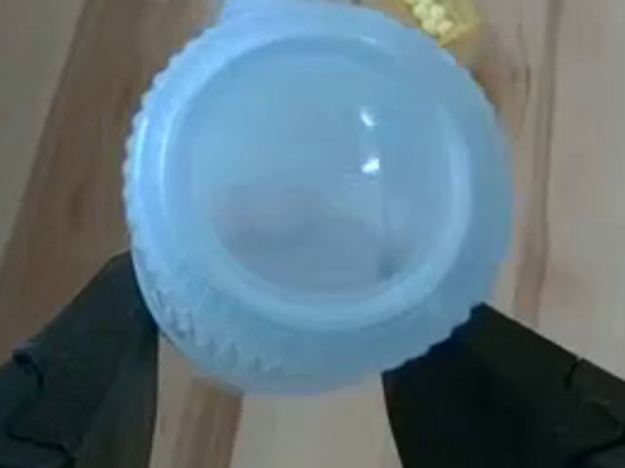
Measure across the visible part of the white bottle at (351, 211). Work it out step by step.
Physical size ~ 3.8 cm
Edge pixels: (128, 153), (506, 252)
Size in the image = sqrt((506 - 128)**2 + (252 - 153)**2) = 391 px
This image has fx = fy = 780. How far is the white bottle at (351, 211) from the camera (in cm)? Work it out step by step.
Distance = focal length * physical size / size in the image = 780 * 3.8 / 391 = 7.6 cm
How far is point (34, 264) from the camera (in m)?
0.260
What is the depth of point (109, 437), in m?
0.071
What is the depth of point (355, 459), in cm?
26.3
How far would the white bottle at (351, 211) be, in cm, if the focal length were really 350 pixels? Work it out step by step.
Distance = focal length * physical size / size in the image = 350 * 3.8 / 391 = 3.4 cm
